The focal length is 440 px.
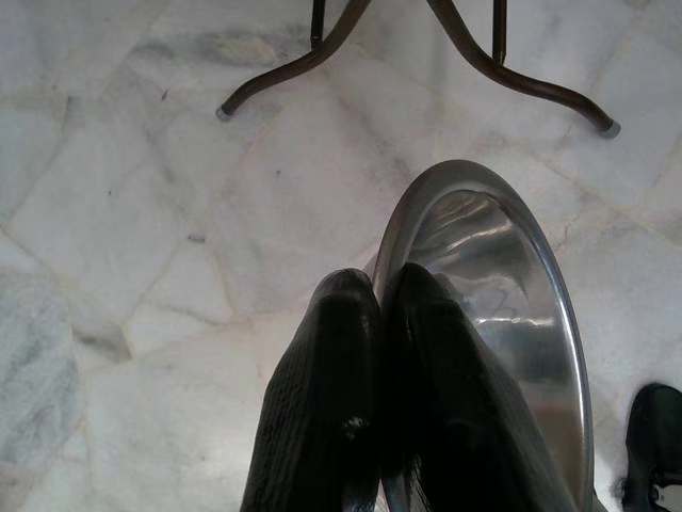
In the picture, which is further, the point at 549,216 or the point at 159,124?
the point at 159,124

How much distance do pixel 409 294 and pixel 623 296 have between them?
2.300 ft

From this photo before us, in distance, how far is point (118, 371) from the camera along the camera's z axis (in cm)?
76.4

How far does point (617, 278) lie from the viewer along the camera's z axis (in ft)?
2.143

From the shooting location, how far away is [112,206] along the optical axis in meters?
0.820

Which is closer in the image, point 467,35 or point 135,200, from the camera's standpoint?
point 467,35

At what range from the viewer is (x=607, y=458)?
619 millimetres

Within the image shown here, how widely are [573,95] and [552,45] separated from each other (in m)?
0.174

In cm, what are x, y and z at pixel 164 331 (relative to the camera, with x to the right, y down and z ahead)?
(-31.4, 13.3, 75.9)

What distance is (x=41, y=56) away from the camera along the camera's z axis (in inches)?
34.96

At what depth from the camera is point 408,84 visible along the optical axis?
2.446 ft

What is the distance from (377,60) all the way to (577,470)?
73.6cm

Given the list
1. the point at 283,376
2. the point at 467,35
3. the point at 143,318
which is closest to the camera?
the point at 283,376

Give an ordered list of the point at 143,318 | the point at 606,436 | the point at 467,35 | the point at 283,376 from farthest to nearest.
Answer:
1. the point at 143,318
2. the point at 606,436
3. the point at 467,35
4. the point at 283,376

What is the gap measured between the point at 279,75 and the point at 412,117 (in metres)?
0.231

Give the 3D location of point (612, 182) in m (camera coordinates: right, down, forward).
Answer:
(0.419, -0.113, 0.673)

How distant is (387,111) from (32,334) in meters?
0.767

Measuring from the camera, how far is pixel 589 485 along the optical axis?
0.519 feet

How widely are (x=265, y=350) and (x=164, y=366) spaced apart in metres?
0.186

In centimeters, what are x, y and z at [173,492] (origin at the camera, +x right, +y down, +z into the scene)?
(-28.6, 39.7, 72.1)

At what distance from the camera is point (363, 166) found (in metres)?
0.740

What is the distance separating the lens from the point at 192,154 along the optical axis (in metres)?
0.803

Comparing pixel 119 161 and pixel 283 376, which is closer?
pixel 283 376
